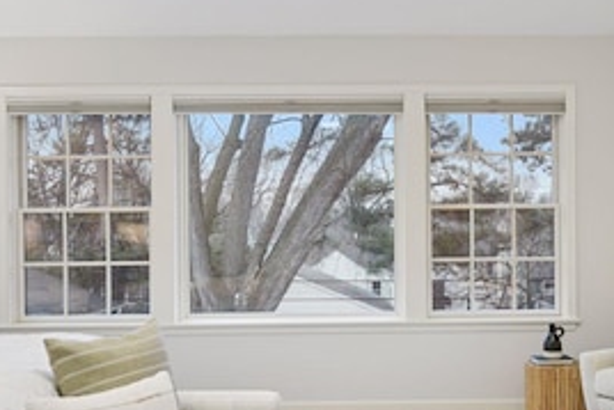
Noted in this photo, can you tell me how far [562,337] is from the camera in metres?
4.42

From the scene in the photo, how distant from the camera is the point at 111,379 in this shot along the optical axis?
96.9 inches

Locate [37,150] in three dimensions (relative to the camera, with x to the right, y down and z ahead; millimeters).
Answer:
(-1714, -344, 4905)

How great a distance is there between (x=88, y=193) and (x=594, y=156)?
10.7 ft

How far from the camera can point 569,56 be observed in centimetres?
453

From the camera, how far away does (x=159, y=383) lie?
2442mm

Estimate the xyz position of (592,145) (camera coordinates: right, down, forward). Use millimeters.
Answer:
(1822, -377, 4499)

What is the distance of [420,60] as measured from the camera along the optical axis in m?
4.61

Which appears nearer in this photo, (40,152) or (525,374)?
(525,374)

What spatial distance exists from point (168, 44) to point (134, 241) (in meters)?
1.27

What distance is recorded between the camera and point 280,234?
15.8 feet

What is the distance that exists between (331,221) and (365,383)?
1.08 m

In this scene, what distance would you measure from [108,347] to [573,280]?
120 inches

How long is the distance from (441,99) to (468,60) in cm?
30

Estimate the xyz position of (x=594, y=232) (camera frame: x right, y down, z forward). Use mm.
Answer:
(1837, 177, 4476)

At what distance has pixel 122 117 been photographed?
484 centimetres

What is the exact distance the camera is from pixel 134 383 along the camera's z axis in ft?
8.06

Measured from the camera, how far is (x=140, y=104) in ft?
15.6

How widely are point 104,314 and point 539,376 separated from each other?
9.05ft
